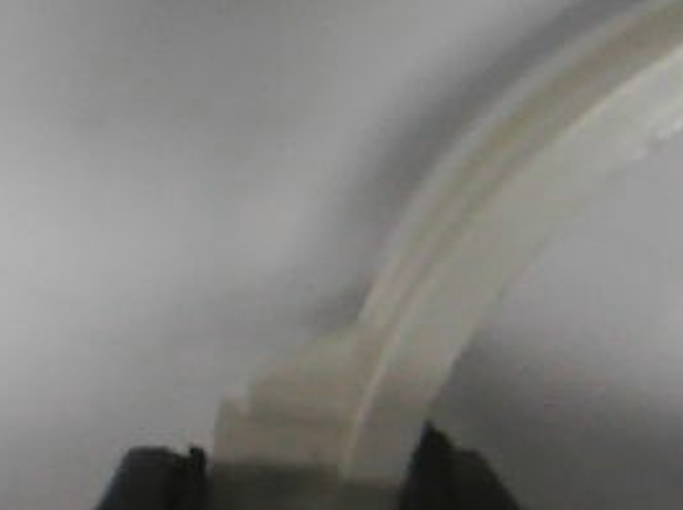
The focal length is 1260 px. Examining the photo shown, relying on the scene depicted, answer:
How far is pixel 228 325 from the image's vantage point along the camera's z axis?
145 millimetres

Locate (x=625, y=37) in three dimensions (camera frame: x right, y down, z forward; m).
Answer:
(0.028, -0.022, 0.128)

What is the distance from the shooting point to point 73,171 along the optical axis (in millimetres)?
139

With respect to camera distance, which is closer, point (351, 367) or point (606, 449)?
point (351, 367)

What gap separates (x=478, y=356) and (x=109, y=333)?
0.142 ft

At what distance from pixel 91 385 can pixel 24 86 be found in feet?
0.114

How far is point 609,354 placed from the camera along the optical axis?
0.153 metres

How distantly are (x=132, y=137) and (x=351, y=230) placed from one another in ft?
0.089

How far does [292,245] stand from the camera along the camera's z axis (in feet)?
0.474

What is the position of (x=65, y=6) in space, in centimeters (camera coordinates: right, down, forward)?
(-3.0, -2.7, 13.6)

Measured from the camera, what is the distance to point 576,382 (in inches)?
6.02

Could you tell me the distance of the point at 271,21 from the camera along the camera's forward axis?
13.9cm

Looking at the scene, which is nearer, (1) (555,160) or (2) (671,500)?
(1) (555,160)

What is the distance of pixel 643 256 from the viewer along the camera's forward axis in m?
0.151

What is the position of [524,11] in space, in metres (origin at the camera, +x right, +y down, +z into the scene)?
(0.021, -0.027, 0.143)

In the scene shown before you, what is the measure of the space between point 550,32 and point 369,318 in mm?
39

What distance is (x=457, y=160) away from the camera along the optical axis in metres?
0.137

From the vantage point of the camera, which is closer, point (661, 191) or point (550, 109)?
point (550, 109)

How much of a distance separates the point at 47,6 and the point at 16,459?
0.169 feet

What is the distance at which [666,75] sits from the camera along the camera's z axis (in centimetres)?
11.2

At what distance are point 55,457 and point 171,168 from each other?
36mm
